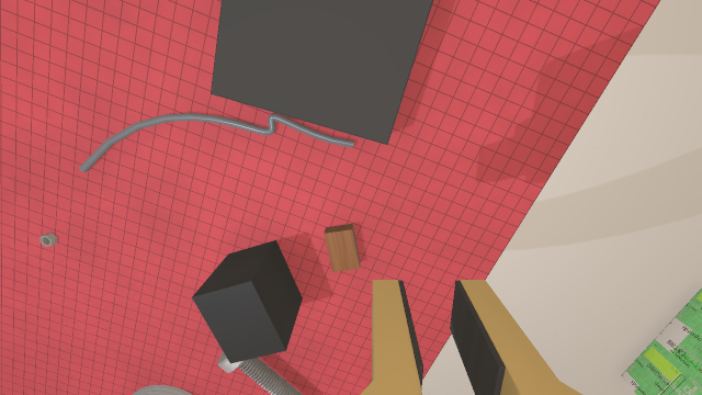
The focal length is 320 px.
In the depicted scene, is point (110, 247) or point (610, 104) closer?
point (110, 247)

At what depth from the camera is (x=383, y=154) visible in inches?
8.87

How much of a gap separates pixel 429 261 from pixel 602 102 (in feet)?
3.182

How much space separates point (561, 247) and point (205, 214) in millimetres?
1149

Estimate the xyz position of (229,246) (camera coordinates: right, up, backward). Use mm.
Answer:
(-98, -40, -257)

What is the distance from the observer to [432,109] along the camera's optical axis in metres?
0.213

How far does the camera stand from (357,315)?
0.894 feet

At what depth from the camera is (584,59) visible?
0.652 feet

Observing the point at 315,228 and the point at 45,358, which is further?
the point at 45,358

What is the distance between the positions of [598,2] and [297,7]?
0.177m

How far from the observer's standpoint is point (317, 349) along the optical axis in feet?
0.943

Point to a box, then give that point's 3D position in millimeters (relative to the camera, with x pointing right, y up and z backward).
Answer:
[320, 59], at (-17, 75, -173)

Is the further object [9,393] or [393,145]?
[9,393]

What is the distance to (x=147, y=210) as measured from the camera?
250mm

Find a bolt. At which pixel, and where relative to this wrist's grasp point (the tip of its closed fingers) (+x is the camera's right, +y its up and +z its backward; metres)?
[260, 375], offset (-0.107, -0.114, -0.155)

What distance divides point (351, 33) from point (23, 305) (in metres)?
0.373

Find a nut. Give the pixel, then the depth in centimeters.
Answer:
(48, 239), 25.8 centimeters

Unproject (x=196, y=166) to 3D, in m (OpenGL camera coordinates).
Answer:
(-0.115, 0.023, -0.236)

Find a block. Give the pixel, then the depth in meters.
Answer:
(342,247), 0.239 meters

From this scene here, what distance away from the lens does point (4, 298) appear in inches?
11.33

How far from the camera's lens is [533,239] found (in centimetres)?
104.5
